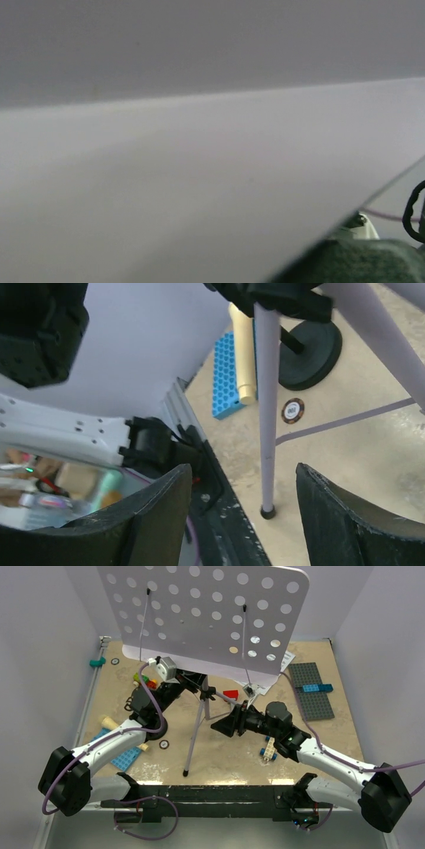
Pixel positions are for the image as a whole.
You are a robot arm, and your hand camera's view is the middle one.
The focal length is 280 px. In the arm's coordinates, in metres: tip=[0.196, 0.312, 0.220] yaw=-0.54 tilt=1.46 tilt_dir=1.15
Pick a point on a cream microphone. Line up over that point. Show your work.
Cream microphone: at (243, 353)
Spot straight below the gripper: (395, 546)
Offset right in the image ≈ -0.124 m
Offset up in the image ≈ 0.310 m
Image right, in the arm's axes = (cos(yaw), sin(yaw)) = (cos(-0.54), sin(-0.54)) = (0.858, -0.514)
Image up, in the arm's axes = (-sin(yaw), cos(yaw)) = (0.514, 0.858)
Move = offset right × image right + offset up × image up = -0.124 × (0.858, -0.514) + 0.310 × (0.514, 0.858) = (0.053, 0.330) m
Target = tip + move = (0.196, 0.312) + (0.053, 0.330) = (0.249, 0.642) m
Length of the move = √(0.053² + 0.330²) = 0.334 m
Lined up already (within 0.02 m)? 0.334 ≥ 0.02, so no
